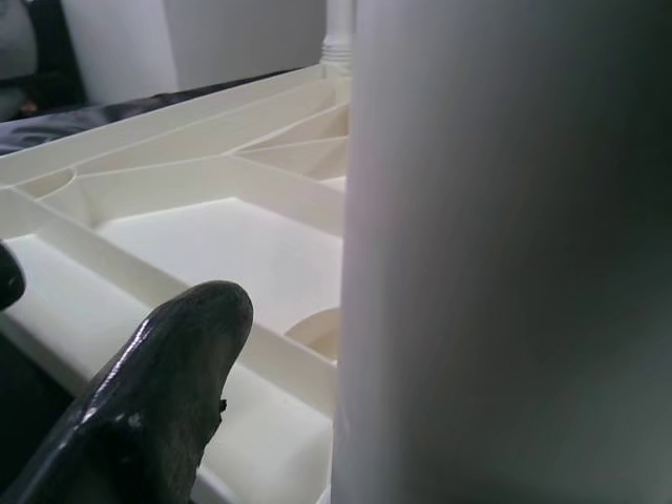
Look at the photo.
Q1. Compute the norm of the vector from pixel (151, 370) to pixel (294, 467). (in mm)
A1. 63

Q2. Depth check: which is nearer the camera, pixel (623, 140) or pixel (174, 351)?
A2. pixel (623, 140)

Q3. Looking at this photo, is pixel (151, 370) or pixel (294, 467) farther from where the picture was taken?
A3. pixel (294, 467)

